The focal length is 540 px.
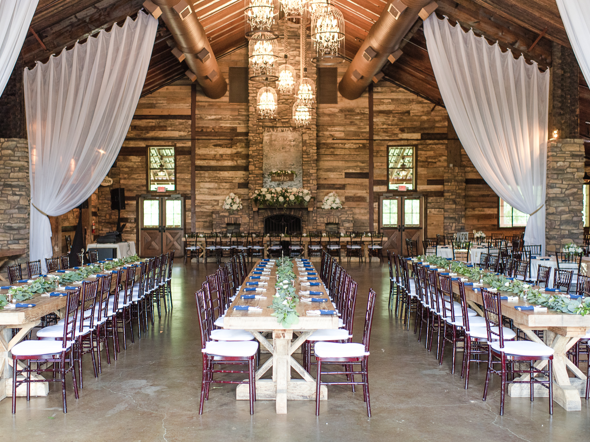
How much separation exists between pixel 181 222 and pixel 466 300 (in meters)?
13.2

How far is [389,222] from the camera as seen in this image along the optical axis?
60.2 ft

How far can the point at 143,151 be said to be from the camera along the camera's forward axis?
17.9 metres

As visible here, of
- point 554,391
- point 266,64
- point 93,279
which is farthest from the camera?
point 266,64

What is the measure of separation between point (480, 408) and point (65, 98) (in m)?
7.37

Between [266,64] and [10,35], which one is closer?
[10,35]

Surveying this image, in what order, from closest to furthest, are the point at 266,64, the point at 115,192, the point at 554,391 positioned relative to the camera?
the point at 554,391, the point at 266,64, the point at 115,192

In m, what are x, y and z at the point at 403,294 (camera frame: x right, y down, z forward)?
(1.61, 1.10, 8.15)

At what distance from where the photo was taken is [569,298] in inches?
194

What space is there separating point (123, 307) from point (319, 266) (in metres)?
8.95

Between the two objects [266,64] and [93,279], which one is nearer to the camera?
[93,279]

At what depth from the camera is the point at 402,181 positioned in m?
18.4

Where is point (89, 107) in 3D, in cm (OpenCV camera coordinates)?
(-315, -175, 829)

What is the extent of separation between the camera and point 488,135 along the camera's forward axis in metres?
9.11

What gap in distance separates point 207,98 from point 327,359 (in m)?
14.9

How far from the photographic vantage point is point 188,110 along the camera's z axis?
17924 mm

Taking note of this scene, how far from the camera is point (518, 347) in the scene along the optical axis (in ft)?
14.3

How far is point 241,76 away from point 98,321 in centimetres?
1376

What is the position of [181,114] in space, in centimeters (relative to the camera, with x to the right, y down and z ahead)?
(-375, -353, 1792)

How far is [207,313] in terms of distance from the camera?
4772 millimetres

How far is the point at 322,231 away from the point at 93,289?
12649 mm

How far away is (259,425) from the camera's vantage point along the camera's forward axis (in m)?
3.92

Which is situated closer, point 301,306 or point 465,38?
point 301,306
